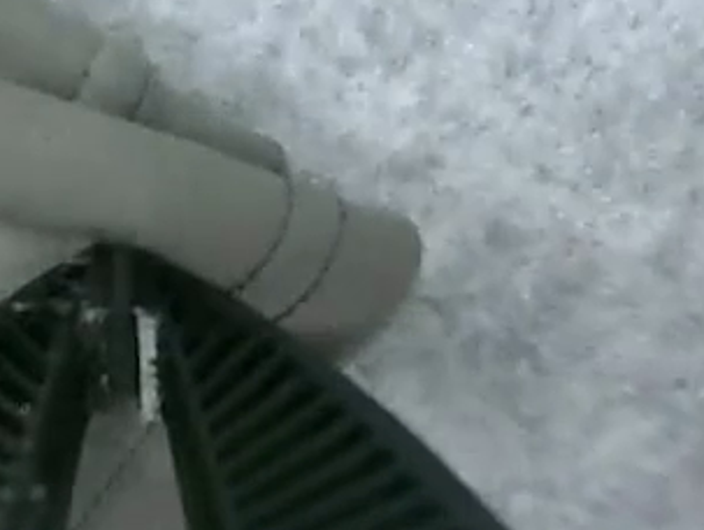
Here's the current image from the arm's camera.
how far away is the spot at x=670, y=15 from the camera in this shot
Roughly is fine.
5 inches

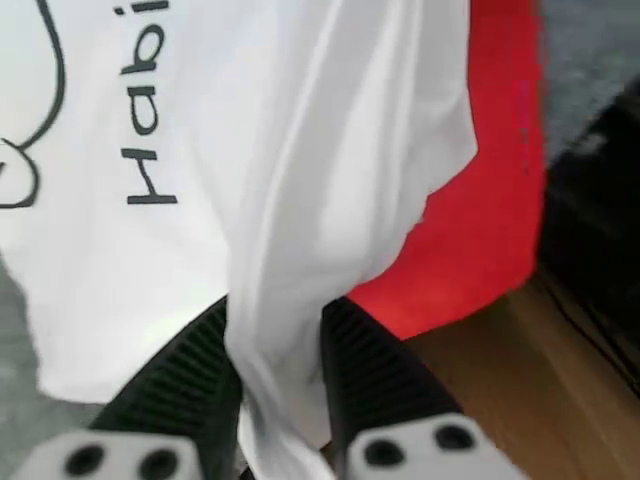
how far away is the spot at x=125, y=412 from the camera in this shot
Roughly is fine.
3 inches

